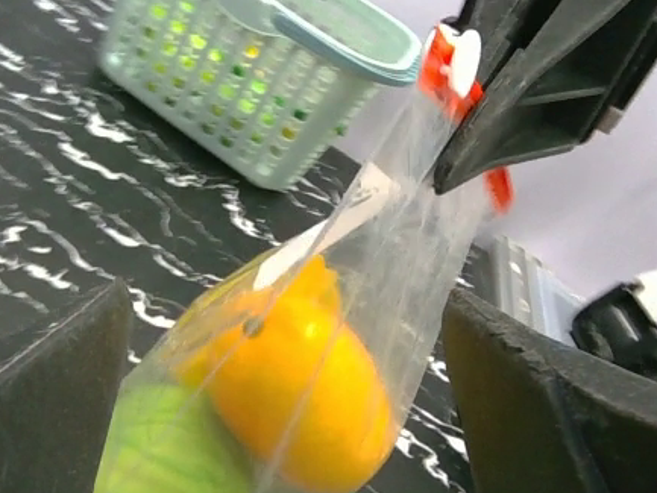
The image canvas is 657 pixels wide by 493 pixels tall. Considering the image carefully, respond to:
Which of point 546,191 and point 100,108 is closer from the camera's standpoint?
point 100,108

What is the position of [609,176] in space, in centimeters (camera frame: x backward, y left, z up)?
(-76.1, -35.1, 8.8)

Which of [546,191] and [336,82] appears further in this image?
[546,191]

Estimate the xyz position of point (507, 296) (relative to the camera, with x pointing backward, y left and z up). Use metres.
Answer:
(-0.727, -0.213, -0.059)

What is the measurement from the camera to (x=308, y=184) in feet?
2.12

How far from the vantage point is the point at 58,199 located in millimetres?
426

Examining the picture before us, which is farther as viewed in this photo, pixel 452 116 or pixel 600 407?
pixel 452 116

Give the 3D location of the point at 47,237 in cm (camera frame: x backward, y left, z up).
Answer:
(-39.6, 19.3, 0.6)

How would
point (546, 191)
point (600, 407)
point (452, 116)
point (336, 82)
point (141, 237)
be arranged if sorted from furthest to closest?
point (546, 191) > point (336, 82) > point (141, 237) > point (452, 116) > point (600, 407)

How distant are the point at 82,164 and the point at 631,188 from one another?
64.9 cm

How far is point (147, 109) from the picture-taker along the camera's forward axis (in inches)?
22.36

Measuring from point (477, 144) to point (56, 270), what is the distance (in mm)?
309

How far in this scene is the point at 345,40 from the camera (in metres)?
0.64

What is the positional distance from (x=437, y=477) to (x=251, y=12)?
387 millimetres

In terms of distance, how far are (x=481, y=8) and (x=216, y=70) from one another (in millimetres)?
371

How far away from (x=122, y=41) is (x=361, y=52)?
0.832 feet

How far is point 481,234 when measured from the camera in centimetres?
82.7

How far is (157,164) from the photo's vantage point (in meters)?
0.52

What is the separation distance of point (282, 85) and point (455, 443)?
329mm

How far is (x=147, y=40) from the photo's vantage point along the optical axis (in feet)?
1.70

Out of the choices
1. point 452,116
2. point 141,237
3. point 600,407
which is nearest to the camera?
point 600,407

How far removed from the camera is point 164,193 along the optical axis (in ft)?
1.64

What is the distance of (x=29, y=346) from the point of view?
0.324ft
